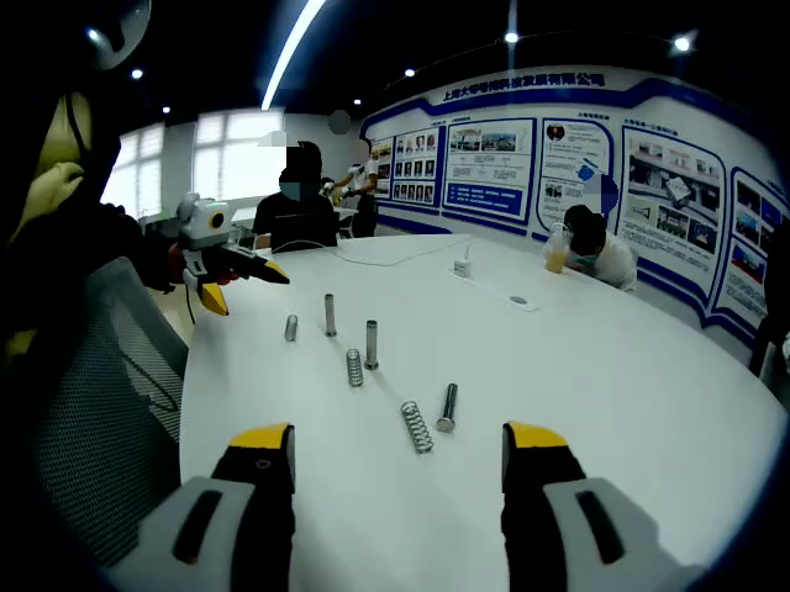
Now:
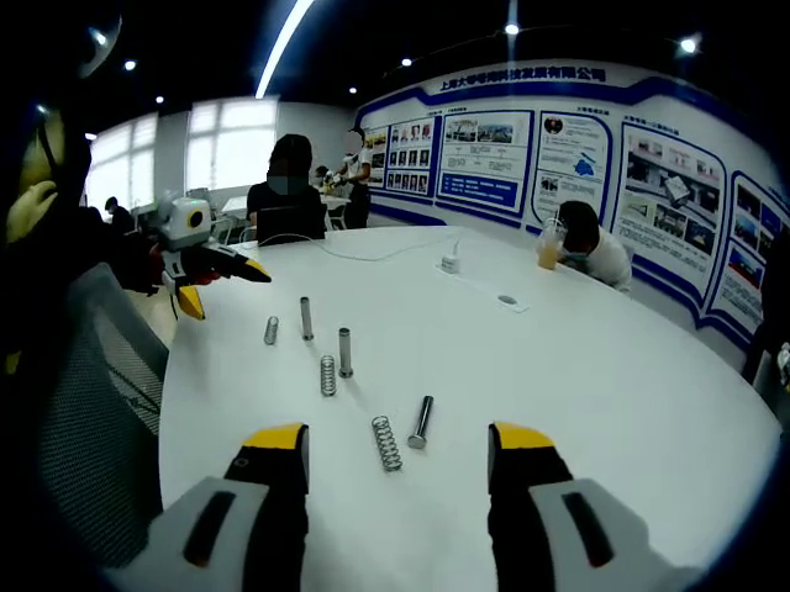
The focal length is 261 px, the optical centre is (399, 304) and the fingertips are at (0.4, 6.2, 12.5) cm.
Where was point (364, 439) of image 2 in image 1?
[393, 425]
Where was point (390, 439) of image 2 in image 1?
[420, 423]
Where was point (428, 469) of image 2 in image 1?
[453, 455]
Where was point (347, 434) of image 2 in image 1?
[376, 421]
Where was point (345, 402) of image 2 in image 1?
[372, 392]
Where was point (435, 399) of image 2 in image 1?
[459, 387]
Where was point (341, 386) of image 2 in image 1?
[367, 377]
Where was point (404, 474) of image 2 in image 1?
[433, 456]
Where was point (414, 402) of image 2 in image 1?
[438, 391]
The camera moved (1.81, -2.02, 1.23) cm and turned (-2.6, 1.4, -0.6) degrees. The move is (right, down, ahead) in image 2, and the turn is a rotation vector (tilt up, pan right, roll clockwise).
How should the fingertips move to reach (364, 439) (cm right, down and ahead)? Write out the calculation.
Match in image 1: (393, 425)
Lens distortion: too large to triangulate
Depth by eye ≈ 20.6 cm
Right of the camera ≈ -3.1 cm
Down from the camera ≈ 11.9 cm
From the fingertips = (right, down, depth) - fingertips = (-3.1, 11.9, 20.6) - (0.4, 6.2, 12.5) = (-3.5, 5.7, 8.1) cm
Between the fingers? no
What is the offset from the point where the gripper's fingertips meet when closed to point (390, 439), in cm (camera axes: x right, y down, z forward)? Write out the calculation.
Match in image 1: (420, 423)
Lens distortion: too large to triangulate
Depth by eye ≈ 20.6 cm
Right of the camera ≈ -0.8 cm
Down from the camera ≈ 11.8 cm
From the fingertips = (right, down, depth) - fingertips = (-0.8, 11.8, 20.6) - (0.4, 6.2, 12.5) = (-1.2, 5.6, 8.1) cm
Between the fingers? no
